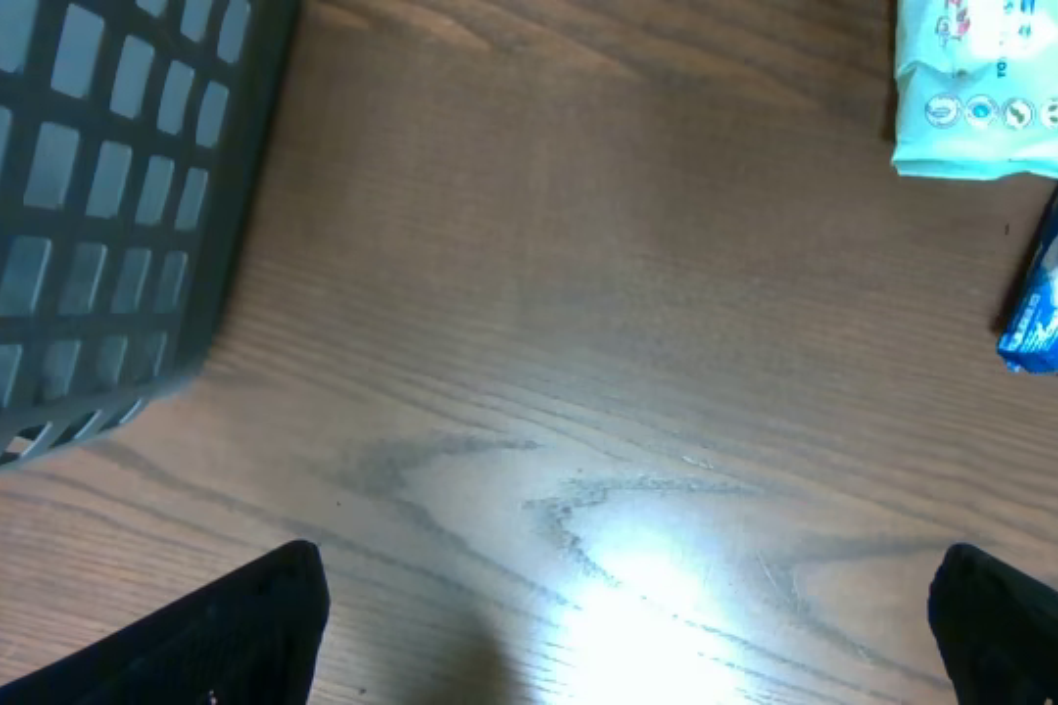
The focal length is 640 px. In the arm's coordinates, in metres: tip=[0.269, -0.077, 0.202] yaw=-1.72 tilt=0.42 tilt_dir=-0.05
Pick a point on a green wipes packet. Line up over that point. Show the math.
Green wipes packet: at (986, 61)
Where the gripper would land: (640, 407)
Offset right in the picture ≈ 0.142 m
Offset up in the picture ≈ 0.152 m
Picture right, in the arm's axes = (cos(yaw), sin(yaw)) = (cos(-1.72), sin(-1.72)) = (-0.149, -0.989)
Picture up, in the arm's axes = (-sin(yaw), cos(yaw)) = (0.989, -0.149)
Move = offset right * picture right + offset up * picture up = 0.142 * (-0.149, -0.989) + 0.152 * (0.989, -0.149) = (0.129, -0.163) m
Goal = tip + move = (0.269, -0.077) + (0.129, -0.163) = (0.398, -0.240) m
Length of the move = sqrt(0.129^2 + (-0.163)^2) = 0.208 m
Lined up to begin with (within 0.02 m)? 0.208 >= 0.02, so no
